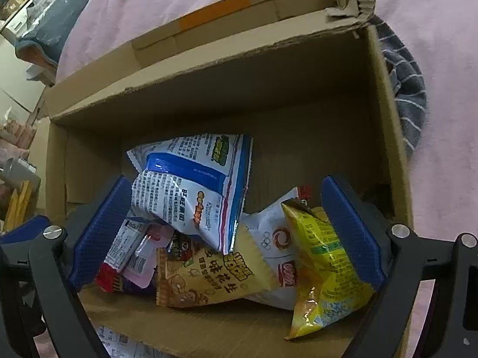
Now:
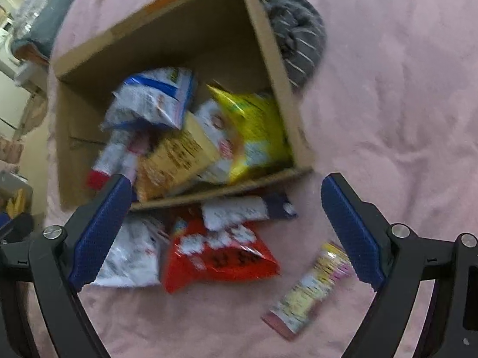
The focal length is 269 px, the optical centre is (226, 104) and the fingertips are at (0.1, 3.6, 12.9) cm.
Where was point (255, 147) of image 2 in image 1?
[339, 305]
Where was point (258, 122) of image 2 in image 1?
[346, 283]
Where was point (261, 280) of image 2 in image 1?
out of view
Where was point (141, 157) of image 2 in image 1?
[163, 253]
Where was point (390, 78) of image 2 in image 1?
out of view
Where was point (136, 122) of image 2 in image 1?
[158, 221]
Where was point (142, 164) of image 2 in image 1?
[165, 269]
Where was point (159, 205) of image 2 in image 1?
[187, 357]
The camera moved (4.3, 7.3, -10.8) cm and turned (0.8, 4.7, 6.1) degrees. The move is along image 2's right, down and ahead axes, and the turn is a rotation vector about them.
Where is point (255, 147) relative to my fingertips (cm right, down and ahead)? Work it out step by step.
In image 1: (339, 305)
Lens distortion: too large to triangulate
Depth by eye ≈ 22.0 cm
Right of the camera ≈ 2.5 cm
Down from the camera ≈ 3.6 cm
From the fingertips = (right, down, depth) - fingertips = (2.5, 3.6, 22.0) - (0.1, 3.6, 12.9) = (2.4, 0.0, 9.1) cm
Would closing now pinch that exact spot? no
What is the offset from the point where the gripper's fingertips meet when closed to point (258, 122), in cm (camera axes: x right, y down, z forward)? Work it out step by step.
In image 1: (346, 283)
Lens distortion: too large to triangulate
Depth by eye ≈ 22.7 cm
Right of the camera = (x - centre x) * depth / focal length = (258 - 226) * 22.7 / 269 = 2.7 cm
Down from the camera = (y - centre y) * depth / focal length = (122 - 104) * 22.7 / 269 = 1.5 cm
From the fingertips = (right, down, depth) - fingertips = (2.7, 1.5, 22.7) - (0.1, 3.6, 12.9) = (2.6, -2.1, 9.8) cm
Would closing now pinch that exact spot? no
